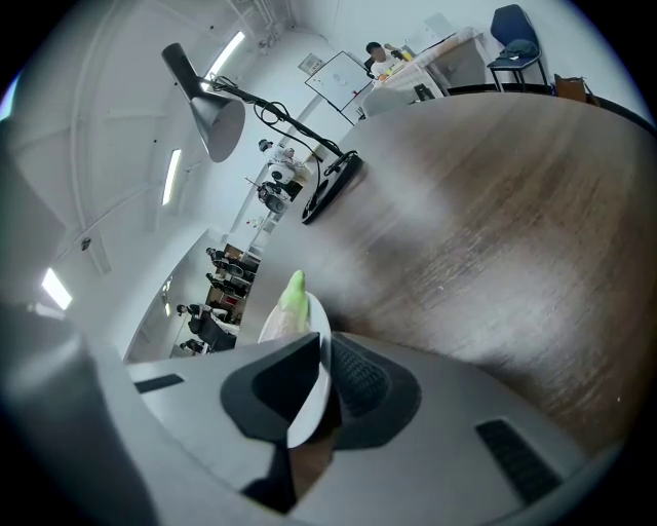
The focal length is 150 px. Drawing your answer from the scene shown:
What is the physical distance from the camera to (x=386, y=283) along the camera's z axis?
0.120 m

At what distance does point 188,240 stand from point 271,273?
4816mm

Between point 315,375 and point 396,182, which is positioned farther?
point 396,182

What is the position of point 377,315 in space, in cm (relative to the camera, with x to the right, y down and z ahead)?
(3.8, 4.3, 11.2)

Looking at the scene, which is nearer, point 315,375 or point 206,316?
point 315,375

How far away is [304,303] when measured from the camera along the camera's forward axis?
0.143m

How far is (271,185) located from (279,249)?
3201 millimetres

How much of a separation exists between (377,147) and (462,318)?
0.329 metres

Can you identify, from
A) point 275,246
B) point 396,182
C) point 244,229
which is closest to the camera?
point 396,182

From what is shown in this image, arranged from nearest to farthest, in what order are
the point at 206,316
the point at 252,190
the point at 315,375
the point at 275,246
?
the point at 315,375 < the point at 275,246 < the point at 206,316 < the point at 252,190

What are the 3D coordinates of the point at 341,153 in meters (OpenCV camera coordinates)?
(0.030, -0.225, 0.291)

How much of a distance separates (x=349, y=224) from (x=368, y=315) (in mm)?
132

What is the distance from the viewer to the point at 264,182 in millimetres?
3032

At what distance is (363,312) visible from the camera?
12.4cm

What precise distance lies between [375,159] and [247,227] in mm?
4714

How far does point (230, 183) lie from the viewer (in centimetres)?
339.3

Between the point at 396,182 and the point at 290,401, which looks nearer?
the point at 290,401

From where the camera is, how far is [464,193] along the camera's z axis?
0.298 feet

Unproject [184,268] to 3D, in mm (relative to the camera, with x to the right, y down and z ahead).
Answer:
(-4534, 285, 3899)

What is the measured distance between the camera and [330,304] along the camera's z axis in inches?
6.51

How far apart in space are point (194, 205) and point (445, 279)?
551.1cm

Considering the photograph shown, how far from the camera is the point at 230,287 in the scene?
4465 millimetres

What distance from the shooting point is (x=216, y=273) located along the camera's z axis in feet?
14.451
